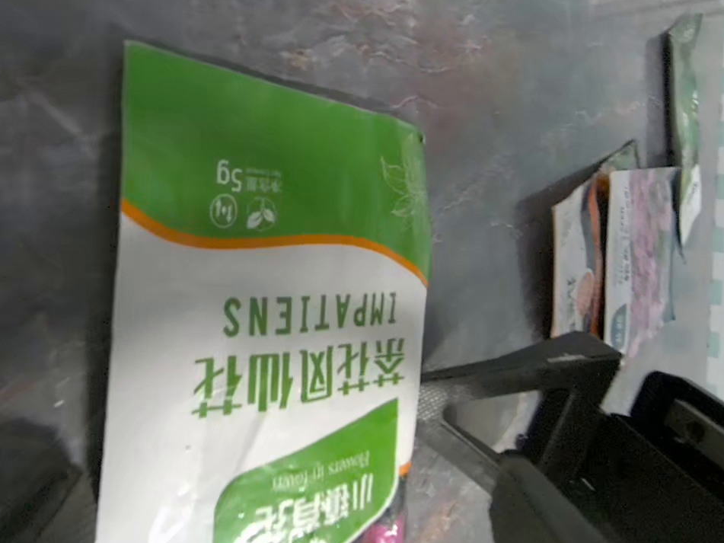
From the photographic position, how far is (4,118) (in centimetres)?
7.5

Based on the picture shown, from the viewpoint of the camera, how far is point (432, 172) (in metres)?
0.178

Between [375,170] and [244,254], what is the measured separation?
0.163 feet

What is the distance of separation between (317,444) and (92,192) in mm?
82

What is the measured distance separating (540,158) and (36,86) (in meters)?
0.218

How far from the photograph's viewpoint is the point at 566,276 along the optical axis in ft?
0.868

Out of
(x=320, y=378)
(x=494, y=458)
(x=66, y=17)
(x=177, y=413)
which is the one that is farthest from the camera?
(x=494, y=458)

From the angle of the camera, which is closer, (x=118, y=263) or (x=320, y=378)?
(x=118, y=263)

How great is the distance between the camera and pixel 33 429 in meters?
0.086

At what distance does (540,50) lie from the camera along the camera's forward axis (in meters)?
0.238

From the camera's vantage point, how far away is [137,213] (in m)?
0.095

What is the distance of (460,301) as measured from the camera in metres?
0.202

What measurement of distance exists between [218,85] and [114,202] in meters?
0.034

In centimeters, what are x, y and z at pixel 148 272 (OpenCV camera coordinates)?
(-4.3, 0.0, 9.9)

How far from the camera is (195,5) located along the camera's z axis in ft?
0.327

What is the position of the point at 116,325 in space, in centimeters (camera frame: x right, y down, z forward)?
(-4.8, 1.0, 9.5)

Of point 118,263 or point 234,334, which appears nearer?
point 118,263

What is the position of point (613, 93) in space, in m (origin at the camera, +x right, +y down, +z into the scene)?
(0.149, -0.102, 0.324)

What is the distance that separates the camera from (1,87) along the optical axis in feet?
0.243

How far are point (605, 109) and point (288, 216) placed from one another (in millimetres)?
258

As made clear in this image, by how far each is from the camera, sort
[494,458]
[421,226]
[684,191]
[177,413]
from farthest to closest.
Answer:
[684,191] > [494,458] > [421,226] > [177,413]

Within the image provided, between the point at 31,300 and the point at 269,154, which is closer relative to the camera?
the point at 31,300
